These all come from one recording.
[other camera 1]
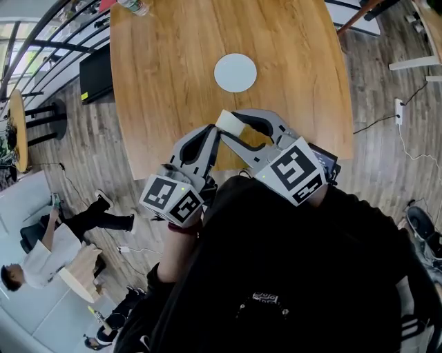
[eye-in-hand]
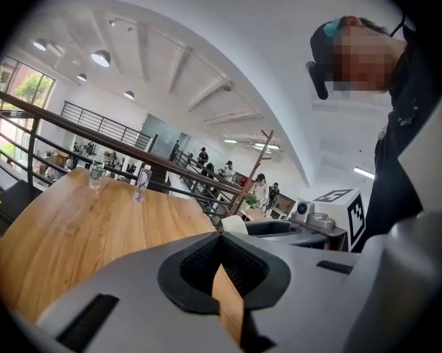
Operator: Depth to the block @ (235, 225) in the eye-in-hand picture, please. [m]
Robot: 0.11 metres
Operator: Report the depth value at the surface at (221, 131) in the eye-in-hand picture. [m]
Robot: 5.70 metres
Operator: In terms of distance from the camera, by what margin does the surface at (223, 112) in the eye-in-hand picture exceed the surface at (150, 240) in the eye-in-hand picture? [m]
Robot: 3.87 metres
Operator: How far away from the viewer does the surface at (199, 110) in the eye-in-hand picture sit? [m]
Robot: 4.92 metres
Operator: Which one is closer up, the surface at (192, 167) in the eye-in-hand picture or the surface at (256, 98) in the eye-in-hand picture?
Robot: The surface at (256, 98) in the eye-in-hand picture
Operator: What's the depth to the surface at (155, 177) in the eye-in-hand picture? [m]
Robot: 4.08 metres
